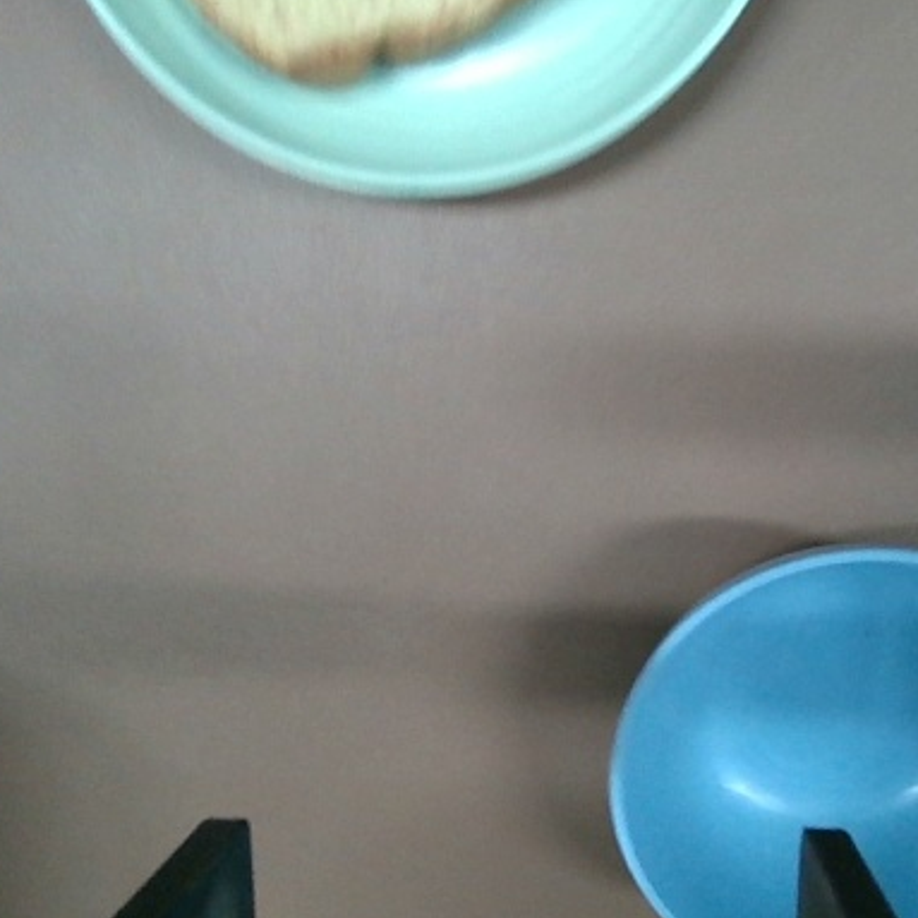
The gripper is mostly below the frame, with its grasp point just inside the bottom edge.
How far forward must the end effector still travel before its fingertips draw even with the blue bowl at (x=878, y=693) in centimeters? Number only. 12.9
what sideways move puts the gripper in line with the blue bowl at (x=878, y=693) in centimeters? right: 10.3
